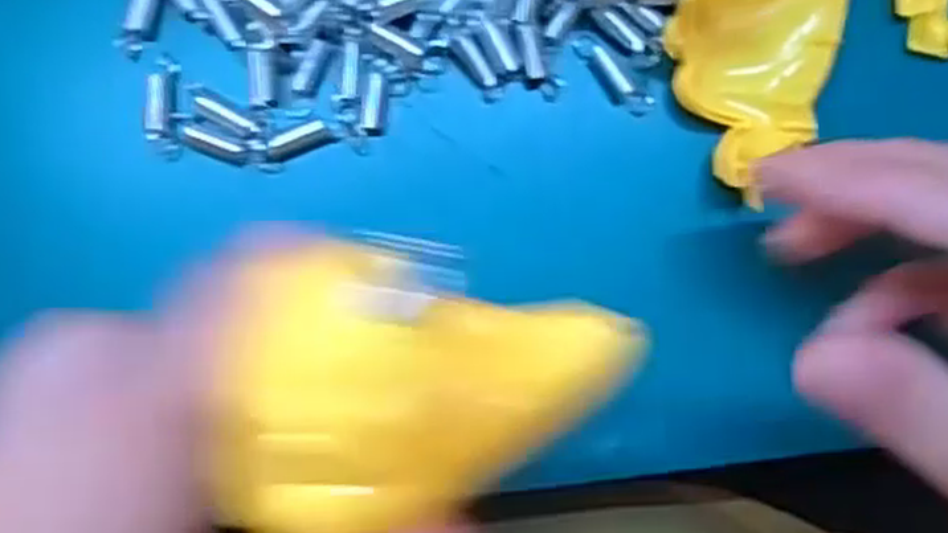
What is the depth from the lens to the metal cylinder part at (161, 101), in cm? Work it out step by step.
Edges: (166, 60), (163, 151)
Real size parallel to the image plane ≈ 2.5 cm
Size in pixels = √((166 − 163)² + (151 − 60)²) = 91 px
Focal length ≈ 1040 px
Distance = focal length × real size / size in pixels = 1040 × 2.5 / 91 = 28.6 cm
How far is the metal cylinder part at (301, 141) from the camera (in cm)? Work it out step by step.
Edges: (264, 156), (333, 131)
Real size parallel to the image plane ≈ 2.1 cm
Size in pixels = √((333 − 264)² + (156 − 131)²) = 73 px
Distance = focal length × real size / size in pixels = 1040 × 2.1 / 73 = 29.9 cm
